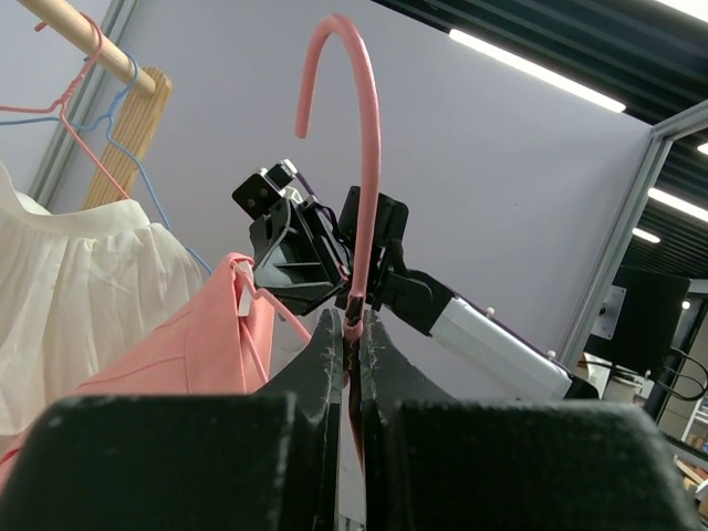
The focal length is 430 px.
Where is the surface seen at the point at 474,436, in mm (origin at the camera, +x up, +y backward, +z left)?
(-13, -33, -9)

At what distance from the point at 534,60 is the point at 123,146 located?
2655 millimetres

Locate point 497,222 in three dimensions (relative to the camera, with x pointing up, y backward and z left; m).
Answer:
(0.088, -0.824, -0.266)

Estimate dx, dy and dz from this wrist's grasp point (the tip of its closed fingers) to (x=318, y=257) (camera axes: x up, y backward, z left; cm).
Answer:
(2.9, -25.0, 3.5)

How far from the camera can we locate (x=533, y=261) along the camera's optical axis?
0.824m

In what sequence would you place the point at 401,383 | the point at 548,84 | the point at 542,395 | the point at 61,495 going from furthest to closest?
1. the point at 548,84
2. the point at 542,395
3. the point at 401,383
4. the point at 61,495

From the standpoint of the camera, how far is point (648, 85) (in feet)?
7.726

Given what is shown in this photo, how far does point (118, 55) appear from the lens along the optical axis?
19.18 inches

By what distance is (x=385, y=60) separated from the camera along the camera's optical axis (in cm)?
82.8

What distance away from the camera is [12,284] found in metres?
0.402

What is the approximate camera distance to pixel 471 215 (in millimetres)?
825

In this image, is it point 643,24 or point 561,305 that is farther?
point 643,24

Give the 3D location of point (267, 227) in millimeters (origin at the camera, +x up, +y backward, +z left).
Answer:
(40, -411, 86)

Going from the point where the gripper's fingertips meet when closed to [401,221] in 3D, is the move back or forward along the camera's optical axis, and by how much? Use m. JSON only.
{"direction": "forward", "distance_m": 0.315}

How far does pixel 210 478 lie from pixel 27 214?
48.5 centimetres

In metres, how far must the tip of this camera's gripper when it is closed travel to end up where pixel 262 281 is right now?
0.212

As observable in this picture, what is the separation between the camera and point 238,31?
83.3 centimetres

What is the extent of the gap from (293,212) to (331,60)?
54.8 centimetres

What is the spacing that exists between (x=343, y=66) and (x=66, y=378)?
69.7cm

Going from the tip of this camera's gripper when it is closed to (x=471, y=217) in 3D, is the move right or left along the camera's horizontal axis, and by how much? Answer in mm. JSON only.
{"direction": "right", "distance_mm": 219}

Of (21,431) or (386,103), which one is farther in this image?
(386,103)

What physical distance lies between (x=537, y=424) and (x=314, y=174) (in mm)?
826

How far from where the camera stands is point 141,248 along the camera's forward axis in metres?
0.443

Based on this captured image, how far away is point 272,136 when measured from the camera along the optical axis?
83.2 centimetres

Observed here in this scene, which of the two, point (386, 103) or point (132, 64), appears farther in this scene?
point (386, 103)

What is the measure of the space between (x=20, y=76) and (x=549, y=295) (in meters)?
0.991

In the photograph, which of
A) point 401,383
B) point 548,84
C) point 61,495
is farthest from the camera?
point 548,84
